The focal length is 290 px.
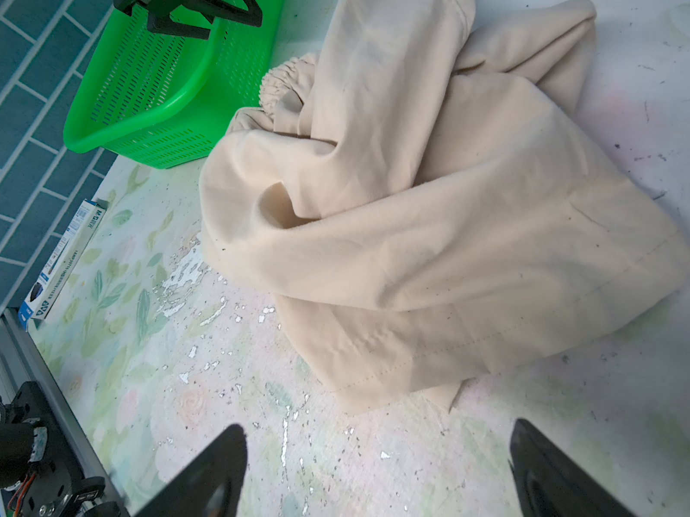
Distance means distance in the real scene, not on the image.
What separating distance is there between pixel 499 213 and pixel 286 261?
0.140m

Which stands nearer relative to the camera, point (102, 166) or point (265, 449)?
point (265, 449)

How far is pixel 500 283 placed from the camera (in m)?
0.191

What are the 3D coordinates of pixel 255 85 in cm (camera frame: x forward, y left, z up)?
(40.3, 11.5, 21.2)

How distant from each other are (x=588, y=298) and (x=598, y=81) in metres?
0.165

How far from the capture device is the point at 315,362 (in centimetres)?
22.2

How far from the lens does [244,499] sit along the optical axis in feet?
0.782

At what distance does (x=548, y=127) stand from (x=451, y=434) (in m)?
0.192

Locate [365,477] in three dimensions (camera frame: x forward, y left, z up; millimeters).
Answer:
(202, -15, -145)

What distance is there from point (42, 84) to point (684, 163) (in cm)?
80.1

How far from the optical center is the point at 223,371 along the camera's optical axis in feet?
0.963

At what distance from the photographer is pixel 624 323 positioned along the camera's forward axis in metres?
0.161

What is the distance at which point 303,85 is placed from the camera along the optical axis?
232 millimetres

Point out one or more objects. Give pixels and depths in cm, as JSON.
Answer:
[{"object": "stitched hem", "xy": [399, 372], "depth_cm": 19.7}]

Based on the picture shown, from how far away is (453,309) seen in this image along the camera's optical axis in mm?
202

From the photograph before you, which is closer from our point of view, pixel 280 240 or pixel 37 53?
pixel 280 240

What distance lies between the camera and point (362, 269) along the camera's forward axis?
19.1cm

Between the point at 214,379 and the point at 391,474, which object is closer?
the point at 391,474
